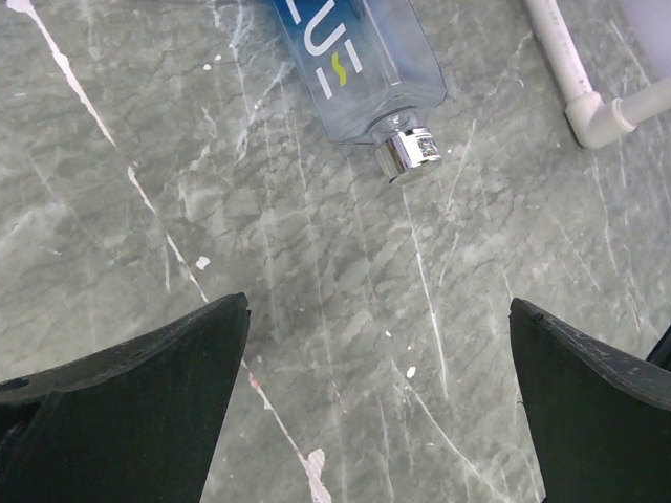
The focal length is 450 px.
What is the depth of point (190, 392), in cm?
10.9
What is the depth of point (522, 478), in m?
0.314
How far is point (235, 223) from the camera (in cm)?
25.9
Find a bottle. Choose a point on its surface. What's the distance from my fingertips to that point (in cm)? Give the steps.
Where the fingertips would meet: pixel (377, 307), depth ≈ 14.9 cm
Bottle: pixel (368, 65), depth ≈ 23.4 cm
Forward = object depth − fingertip depth = 23.4 − 14.9 = 8.5 cm
Right of the fingertips ≈ -0.8 cm
Down from the fingertips ≈ -11.5 cm
Straight-line distance = √(forward² + right² + down²) = √(8.5² + (-0.8)² + (-11.5)²) = 14.3 cm
